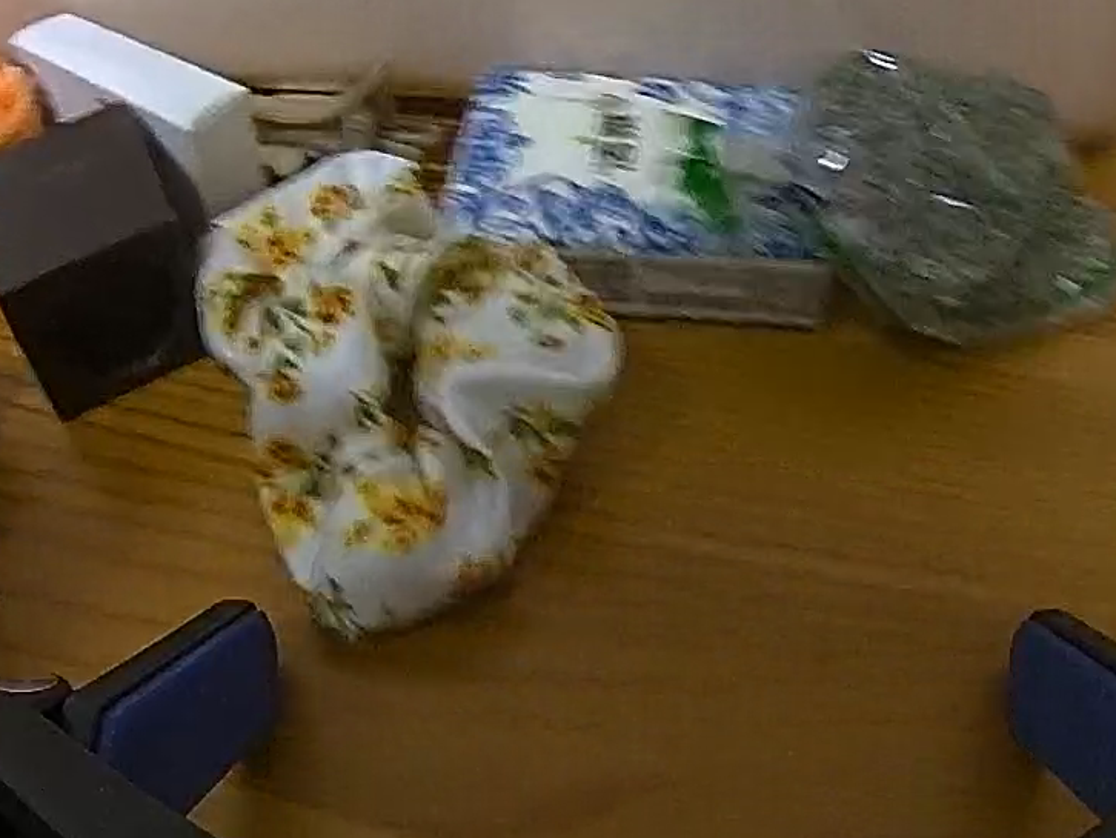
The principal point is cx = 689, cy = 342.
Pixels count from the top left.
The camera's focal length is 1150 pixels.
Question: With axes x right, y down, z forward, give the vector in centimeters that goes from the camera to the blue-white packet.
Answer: -0.6, -2.7, 18.7

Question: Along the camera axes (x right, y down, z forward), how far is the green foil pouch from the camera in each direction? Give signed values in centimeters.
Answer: 4.7, -2.5, 18.0

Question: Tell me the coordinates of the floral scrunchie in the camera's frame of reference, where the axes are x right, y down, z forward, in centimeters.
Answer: -3.7, 0.5, 15.7

